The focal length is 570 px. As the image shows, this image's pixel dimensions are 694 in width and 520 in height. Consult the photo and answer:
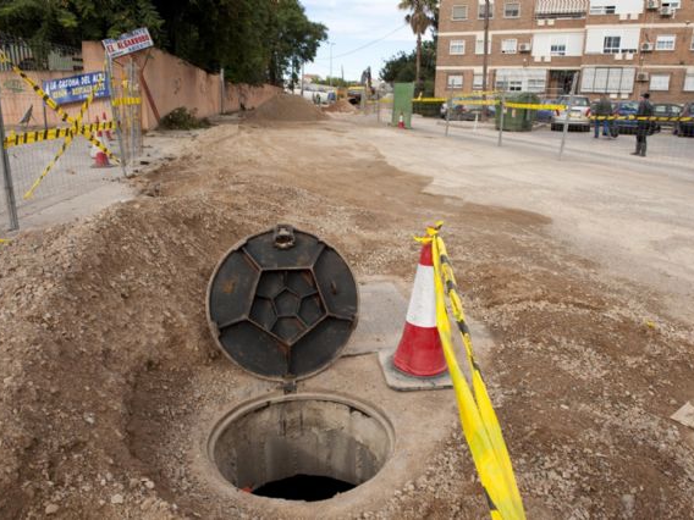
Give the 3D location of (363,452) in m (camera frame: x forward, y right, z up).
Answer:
(3.72, 0.11, -1.26)

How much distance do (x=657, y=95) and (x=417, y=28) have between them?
24714 millimetres

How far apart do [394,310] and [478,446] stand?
2.90 meters

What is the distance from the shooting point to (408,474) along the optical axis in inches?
115

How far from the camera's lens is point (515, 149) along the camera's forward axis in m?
18.3

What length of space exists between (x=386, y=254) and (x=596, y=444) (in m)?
3.49

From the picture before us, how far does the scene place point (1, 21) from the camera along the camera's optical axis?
15.8 m

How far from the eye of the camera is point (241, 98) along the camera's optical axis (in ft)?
126

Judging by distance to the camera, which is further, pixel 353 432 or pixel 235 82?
pixel 235 82

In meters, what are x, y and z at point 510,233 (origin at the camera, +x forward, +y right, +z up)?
(7.38, 2.14, 0.34)

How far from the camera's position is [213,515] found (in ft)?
8.70

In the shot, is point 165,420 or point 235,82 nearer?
point 165,420

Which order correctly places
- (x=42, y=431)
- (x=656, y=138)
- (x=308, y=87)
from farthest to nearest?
1. (x=308, y=87)
2. (x=656, y=138)
3. (x=42, y=431)

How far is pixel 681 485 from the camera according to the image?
2.84 meters

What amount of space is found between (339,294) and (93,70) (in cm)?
1637

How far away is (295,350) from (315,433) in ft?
1.90

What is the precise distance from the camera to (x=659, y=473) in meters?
2.91

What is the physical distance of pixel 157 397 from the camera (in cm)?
357

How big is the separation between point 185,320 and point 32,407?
1.36 metres

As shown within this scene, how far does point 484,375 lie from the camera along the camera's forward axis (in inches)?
152

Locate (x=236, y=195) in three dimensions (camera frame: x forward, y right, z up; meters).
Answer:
(7.57, -1.47, 0.86)

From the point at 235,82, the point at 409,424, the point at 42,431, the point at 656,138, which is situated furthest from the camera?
the point at 235,82

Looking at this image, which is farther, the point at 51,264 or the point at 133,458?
the point at 51,264
